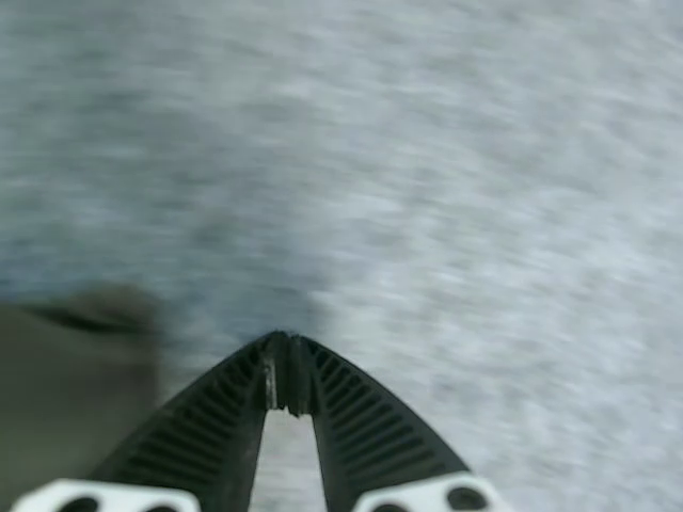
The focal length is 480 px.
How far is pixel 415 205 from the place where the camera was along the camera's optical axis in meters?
0.121

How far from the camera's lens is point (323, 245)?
122 millimetres

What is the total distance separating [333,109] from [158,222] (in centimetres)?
5.2

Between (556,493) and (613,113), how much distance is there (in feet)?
0.336

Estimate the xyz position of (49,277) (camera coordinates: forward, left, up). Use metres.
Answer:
(0.122, 0.076, -0.006)

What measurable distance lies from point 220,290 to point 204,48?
5.9 centimetres

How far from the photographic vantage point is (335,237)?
0.122 m

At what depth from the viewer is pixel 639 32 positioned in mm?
115

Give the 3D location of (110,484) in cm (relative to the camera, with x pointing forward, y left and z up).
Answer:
(7.5, 3.7, -3.6)

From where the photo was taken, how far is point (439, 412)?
0.130 metres

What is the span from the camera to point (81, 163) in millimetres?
118

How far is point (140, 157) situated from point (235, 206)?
2.6 cm

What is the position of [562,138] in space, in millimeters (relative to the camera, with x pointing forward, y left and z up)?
(119, -52, 29)

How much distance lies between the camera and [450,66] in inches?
4.55

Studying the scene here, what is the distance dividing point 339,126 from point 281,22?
27 millimetres

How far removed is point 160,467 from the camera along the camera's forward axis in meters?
0.081

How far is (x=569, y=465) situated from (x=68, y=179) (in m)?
0.151

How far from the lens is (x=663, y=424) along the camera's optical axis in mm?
132
